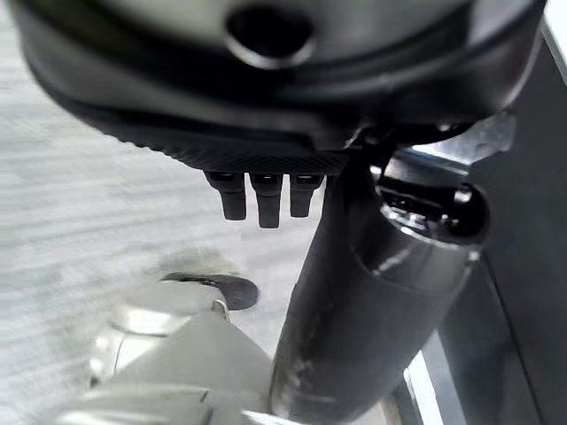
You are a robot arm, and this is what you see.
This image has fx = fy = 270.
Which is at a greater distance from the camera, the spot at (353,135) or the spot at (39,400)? spot at (39,400)
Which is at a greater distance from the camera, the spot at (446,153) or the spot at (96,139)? spot at (96,139)
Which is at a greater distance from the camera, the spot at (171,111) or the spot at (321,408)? spot at (321,408)
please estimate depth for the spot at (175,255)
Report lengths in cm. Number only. 54
